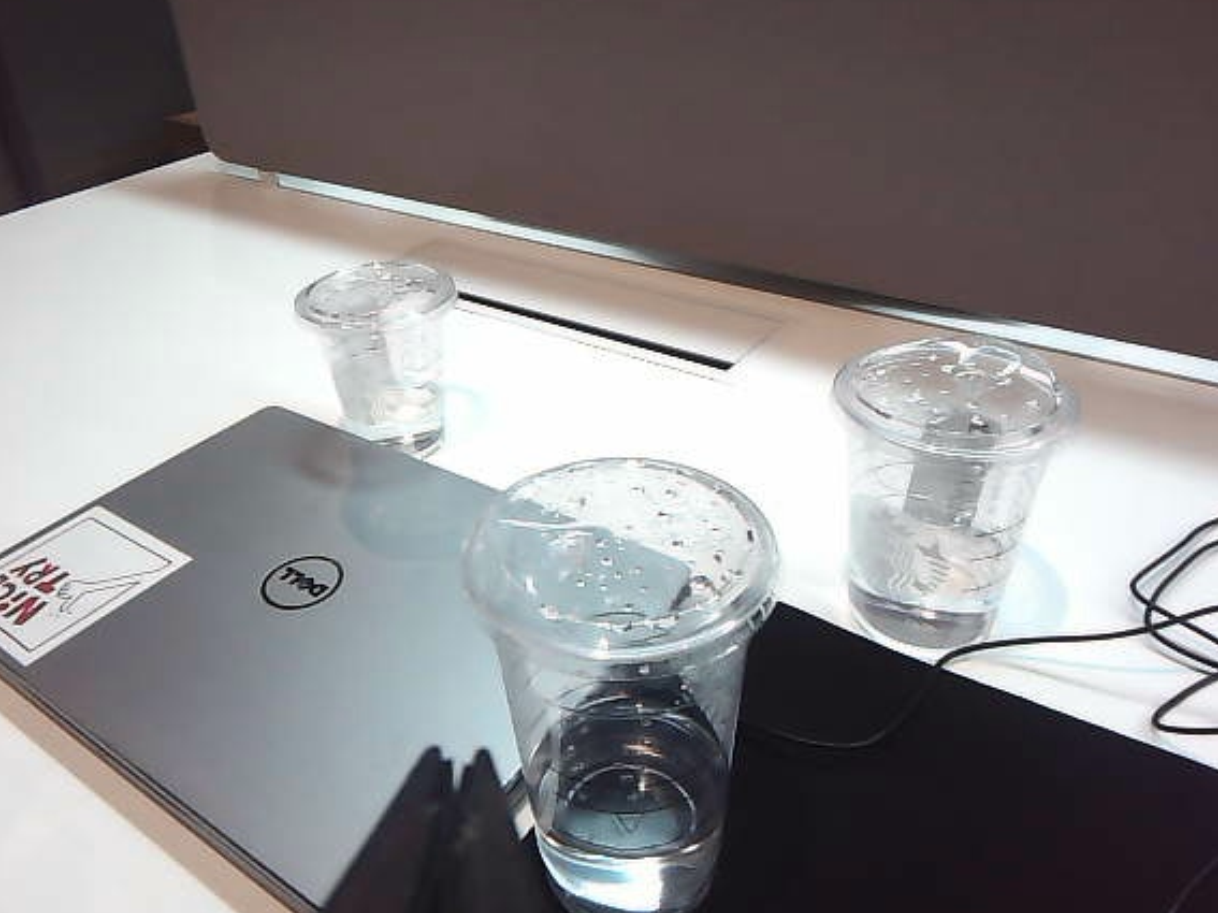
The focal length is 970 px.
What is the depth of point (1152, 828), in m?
0.361
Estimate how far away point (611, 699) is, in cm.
27.4
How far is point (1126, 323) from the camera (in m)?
0.636
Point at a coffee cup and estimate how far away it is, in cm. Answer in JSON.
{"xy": [619, 694], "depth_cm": 27.3}
